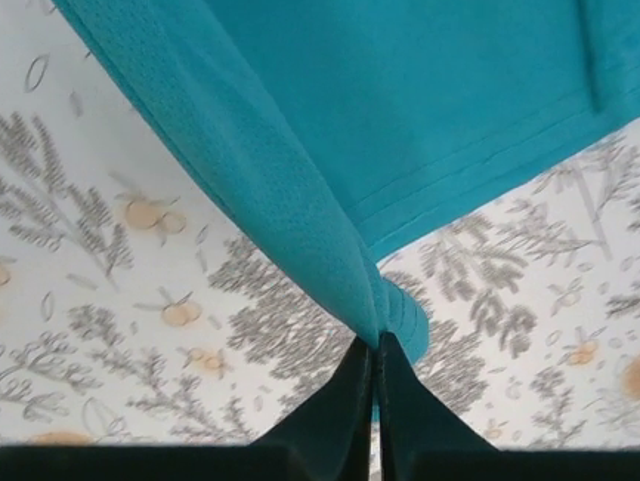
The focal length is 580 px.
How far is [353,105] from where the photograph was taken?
7.83 inches

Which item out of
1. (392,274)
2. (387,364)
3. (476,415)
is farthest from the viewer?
(476,415)

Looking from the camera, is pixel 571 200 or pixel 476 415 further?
pixel 476 415

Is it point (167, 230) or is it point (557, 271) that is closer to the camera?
point (167, 230)

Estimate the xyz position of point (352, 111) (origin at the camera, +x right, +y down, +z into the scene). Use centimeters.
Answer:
(1.1, -4.4, 20.0)

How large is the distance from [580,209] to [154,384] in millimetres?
199

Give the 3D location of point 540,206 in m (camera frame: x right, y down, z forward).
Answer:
(0.090, -0.014, 0.231)

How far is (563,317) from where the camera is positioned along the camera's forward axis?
265 mm

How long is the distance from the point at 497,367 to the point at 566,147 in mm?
120

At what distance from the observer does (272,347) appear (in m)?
0.258

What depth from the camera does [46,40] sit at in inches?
7.25

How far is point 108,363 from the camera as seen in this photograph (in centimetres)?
25.4

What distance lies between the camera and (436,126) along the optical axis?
20.3cm

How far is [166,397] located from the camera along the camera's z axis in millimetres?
268

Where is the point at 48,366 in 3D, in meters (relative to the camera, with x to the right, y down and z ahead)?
(-0.113, 0.053, 0.251)

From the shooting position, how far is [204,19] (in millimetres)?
176

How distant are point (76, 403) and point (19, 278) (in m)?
0.068

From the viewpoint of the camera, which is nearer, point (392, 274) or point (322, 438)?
point (322, 438)

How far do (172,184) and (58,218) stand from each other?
0.042m

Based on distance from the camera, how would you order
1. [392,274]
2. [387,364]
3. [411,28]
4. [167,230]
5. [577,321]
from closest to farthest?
[387,364] < [411,28] < [167,230] < [392,274] < [577,321]

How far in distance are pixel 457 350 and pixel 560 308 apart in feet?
0.172

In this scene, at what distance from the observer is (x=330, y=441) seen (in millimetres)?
77

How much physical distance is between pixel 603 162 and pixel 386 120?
0.093m
